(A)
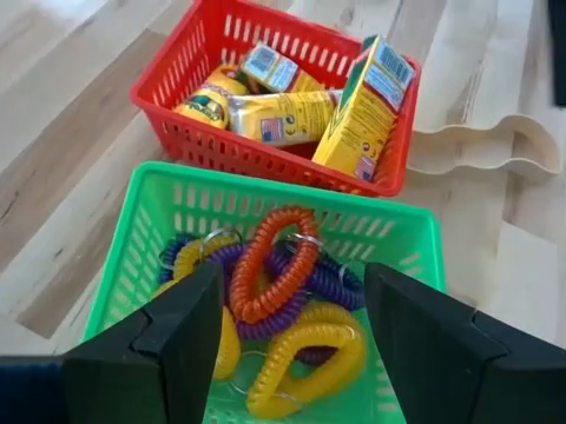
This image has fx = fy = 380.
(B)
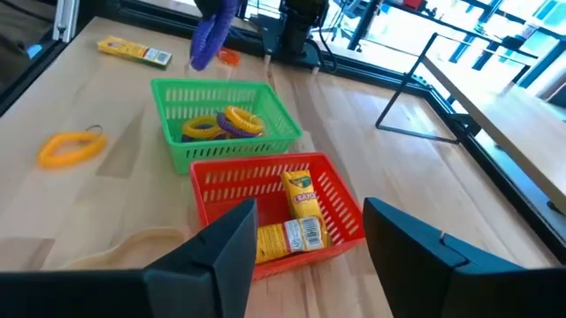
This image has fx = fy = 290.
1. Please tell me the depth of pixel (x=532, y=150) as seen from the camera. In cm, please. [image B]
~30.0 cm
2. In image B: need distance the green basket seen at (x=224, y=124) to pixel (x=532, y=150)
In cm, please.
~33.2 cm
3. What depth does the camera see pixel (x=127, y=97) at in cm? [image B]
~37.3 cm
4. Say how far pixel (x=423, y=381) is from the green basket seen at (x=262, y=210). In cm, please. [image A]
~13.6 cm
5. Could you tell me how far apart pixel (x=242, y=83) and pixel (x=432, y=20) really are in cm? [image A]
~24.4 cm
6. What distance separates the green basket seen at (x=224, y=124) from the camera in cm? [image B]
~32.7 cm
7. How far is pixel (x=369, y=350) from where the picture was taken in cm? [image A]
~21.4 cm
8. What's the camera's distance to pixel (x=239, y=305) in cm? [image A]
~16.8 cm
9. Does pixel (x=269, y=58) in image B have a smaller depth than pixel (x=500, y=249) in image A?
No
